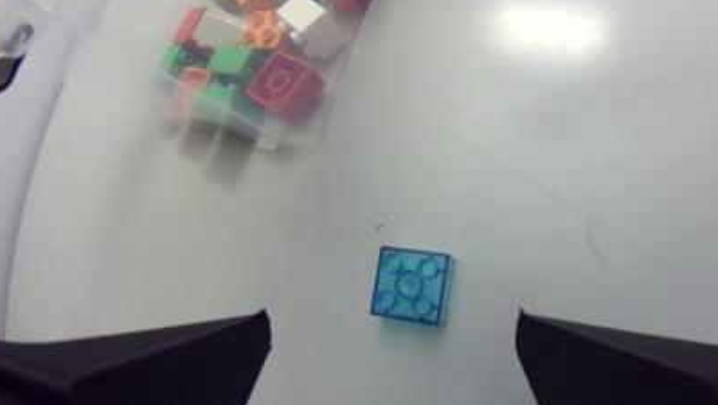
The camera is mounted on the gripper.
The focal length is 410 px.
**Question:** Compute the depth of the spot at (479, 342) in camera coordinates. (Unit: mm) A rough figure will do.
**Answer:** 173 mm

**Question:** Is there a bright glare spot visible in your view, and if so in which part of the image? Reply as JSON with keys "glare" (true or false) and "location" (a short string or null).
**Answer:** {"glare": true, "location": "upper right"}

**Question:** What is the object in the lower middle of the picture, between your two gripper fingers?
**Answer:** A translucent blue toy brick

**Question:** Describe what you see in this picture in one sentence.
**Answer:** A translucent blue toy brick sits on a pale, glossy surface between two dark gripper fingers, with a clear container of colourful toy bricks at the upper left.

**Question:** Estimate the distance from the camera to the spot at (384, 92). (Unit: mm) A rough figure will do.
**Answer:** 225 mm

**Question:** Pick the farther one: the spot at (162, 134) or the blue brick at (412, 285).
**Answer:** the spot at (162, 134)

